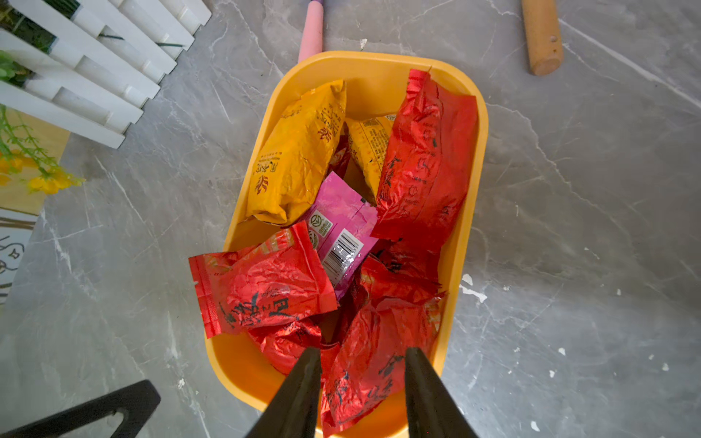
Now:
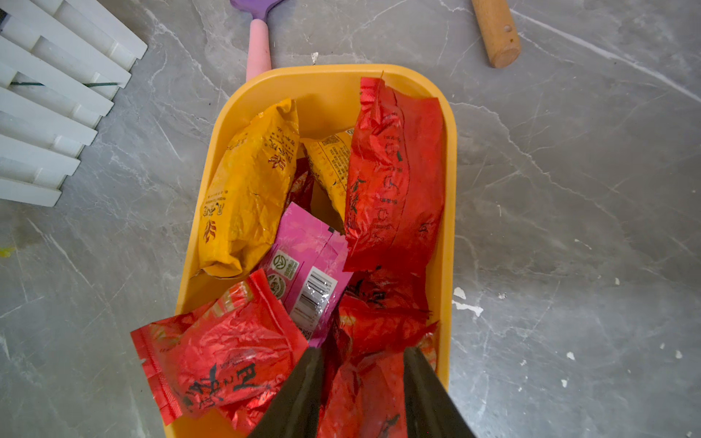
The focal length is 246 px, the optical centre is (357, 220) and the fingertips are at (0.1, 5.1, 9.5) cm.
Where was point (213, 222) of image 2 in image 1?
[266, 177]
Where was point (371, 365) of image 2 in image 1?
[387, 310]
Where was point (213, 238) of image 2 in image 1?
[264, 190]
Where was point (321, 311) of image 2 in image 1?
[346, 267]
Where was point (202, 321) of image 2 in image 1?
[252, 255]
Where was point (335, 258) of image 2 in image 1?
[364, 225]
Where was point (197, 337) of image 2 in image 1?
[246, 267]
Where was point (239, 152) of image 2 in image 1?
[294, 121]
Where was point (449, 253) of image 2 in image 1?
[465, 238]
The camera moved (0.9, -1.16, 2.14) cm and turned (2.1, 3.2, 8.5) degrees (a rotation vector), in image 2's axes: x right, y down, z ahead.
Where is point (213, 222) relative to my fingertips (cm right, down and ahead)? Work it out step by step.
Match in image 1: (266, 177)
Lens distortion: small
With the camera's turn undone = (266, 177) rotated by (-2.1, -3.2, -8.5) degrees = (246, 200)
Shift in x = 246 - 213 = 33 px
Pixels from centre = 246 - 357 = -111 px
Depth = (focal length × move right - pixels from centre × move ahead) / shift = (246 × 0.9 - (-111) × 2.14) / 33 = (221.4 - (-237.54)) / 33 = 458.94 / 33 = 13.9 cm
Right of the camera = (x - centre x) × depth / focal length = (213 - 357) × 13.9 / 246 = -8.1 cm
Down from the camera = (y - centre y) × depth / focal length = (222 - 220) × 13.9 / 246 = 0.1 cm
Offset = (right, down, depth) - fingertips = (-8.1, 0.1, 13.9) - (0.1, 5.1, 9.5) = (-8.2, -5.0, 4.4) cm
Between the fingers? no
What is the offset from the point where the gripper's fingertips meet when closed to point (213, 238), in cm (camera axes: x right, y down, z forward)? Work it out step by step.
Match in image 1: (264, 190)
Lens distortion: small
With the camera's turn undone = (264, 190) rotated by (-2.1, -3.2, -8.5) degrees = (245, 214)
Shift in x = 245 - 213 = 32 px
Pixels from centre = 245 - 357 = -112 px
Depth = (focal length × move right - pixels from centre × move ahead) / shift = (246 × 0.9 - (-112) × 2.14) / 32 = (221.4 - (-239.68)) / 32 = 461.08 / 32 = 14.4 cm
Right of the camera = (x - centre x) × depth / focal length = (213 - 357) × 14.4 / 246 = -8.4 cm
Down from the camera = (y - centre y) × depth / focal length = (238 - 220) × 14.4 / 246 = 1.1 cm
Offset = (right, down, depth) - fingertips = (-8.4, 1.1, 14.4) - (0.1, 5.1, 9.5) = (-8.5, -4.0, 4.9) cm
Between the fingers? no
